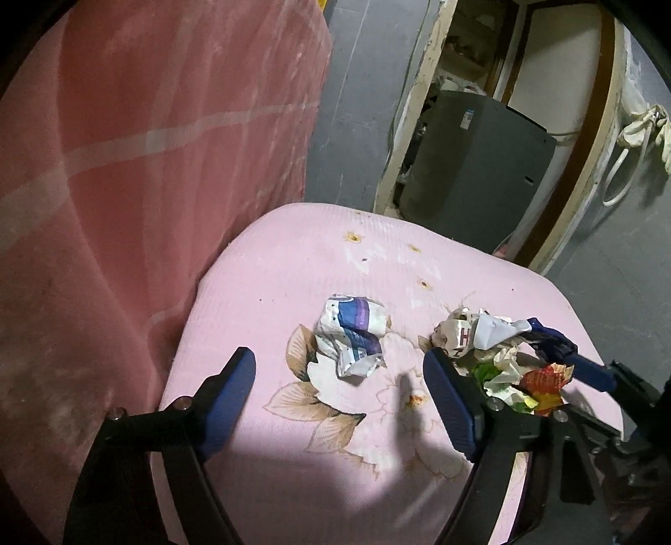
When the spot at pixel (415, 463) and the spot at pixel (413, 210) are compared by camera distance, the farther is the spot at pixel (413, 210).
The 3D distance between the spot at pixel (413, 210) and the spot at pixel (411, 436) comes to 137.0 cm.
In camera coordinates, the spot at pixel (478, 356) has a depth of 13.8 cm.
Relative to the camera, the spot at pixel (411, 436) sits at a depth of 10.7 cm.
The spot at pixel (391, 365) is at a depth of 13.8 cm.
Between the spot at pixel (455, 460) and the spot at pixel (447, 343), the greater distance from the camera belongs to the spot at pixel (447, 343).
